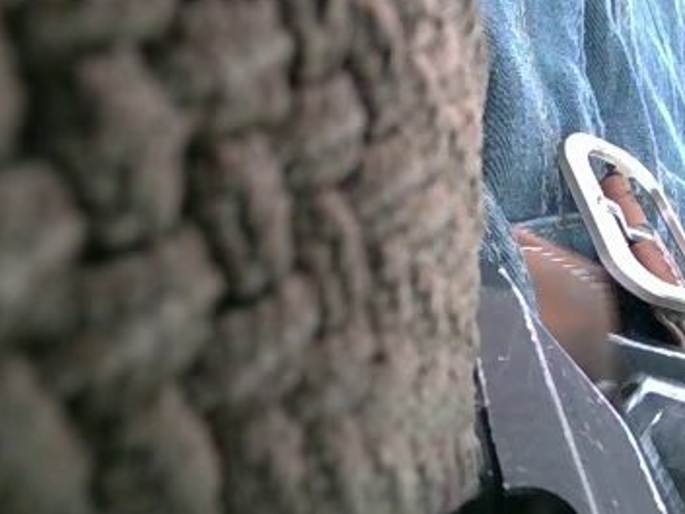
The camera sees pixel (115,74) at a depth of 4.1 cm.
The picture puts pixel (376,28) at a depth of 5.2 cm.
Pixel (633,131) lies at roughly 24.2 cm from the camera.
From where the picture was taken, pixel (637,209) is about 14.8 cm away.
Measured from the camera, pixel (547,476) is 6.1 cm away.
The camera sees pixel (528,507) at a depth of 6.2 cm.
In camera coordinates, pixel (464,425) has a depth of 6.2 cm.
